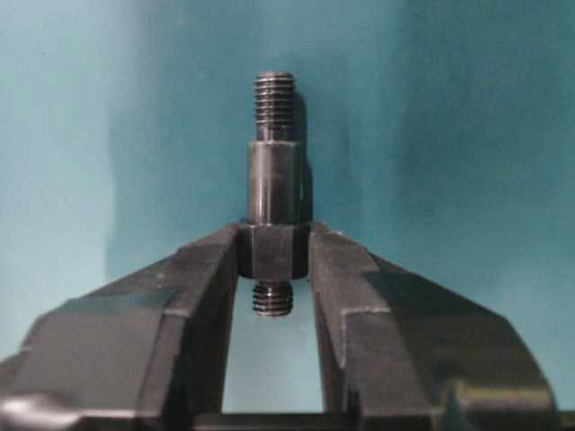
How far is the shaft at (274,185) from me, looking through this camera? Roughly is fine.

0.15 m.

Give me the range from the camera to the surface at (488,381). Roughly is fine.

0.08 m.

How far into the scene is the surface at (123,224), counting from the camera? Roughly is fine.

0.17 m.

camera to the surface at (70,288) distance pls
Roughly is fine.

0.17 m.

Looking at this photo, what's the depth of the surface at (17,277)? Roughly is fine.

0.17 m.

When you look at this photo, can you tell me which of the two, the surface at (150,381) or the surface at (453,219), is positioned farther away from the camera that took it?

The surface at (453,219).

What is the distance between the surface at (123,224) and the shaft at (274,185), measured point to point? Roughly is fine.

0.05 m.

